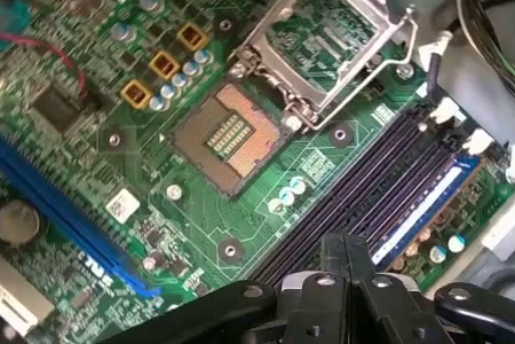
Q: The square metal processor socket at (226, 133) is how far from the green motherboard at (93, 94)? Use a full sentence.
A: The real-world distance between the green motherboard at (93, 94) and the square metal processor socket at (226, 133) is approximately 6.3 centimeters.
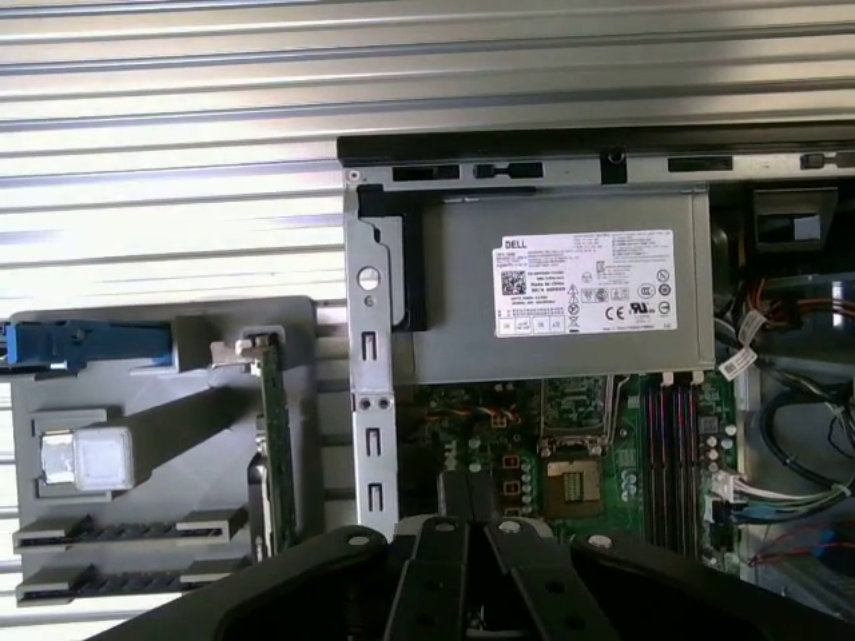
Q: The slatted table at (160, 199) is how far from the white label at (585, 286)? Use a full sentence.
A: The real-world distance between the white label at (585, 286) and the slatted table at (160, 199) is approximately 30.9 centimeters.
